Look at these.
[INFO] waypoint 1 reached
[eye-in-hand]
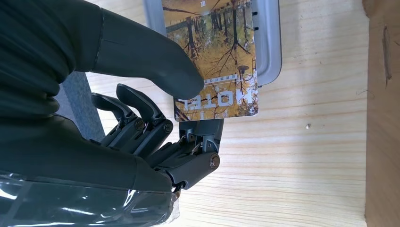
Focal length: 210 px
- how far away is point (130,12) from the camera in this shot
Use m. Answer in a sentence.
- That's 0.178m.
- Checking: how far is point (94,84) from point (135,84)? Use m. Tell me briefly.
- roughly 0.052m
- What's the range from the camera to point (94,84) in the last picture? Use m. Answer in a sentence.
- I'd say 0.212m.
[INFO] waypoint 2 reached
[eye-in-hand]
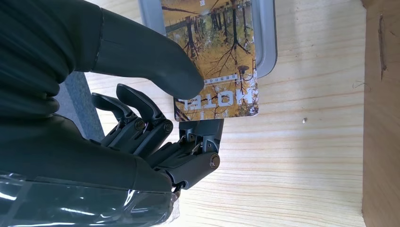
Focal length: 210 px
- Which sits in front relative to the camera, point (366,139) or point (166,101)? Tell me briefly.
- Should be point (366,139).
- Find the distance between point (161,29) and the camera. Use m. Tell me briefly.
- Somewhere near 0.148m.
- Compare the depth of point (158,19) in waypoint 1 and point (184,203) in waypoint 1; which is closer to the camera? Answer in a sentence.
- That would be point (158,19) in waypoint 1.
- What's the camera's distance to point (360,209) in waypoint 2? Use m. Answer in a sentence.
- The depth is 0.135m.
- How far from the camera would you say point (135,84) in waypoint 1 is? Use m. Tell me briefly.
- 0.192m, roughly.
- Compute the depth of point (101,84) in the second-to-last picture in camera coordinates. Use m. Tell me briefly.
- Roughly 0.209m from the viewpoint.
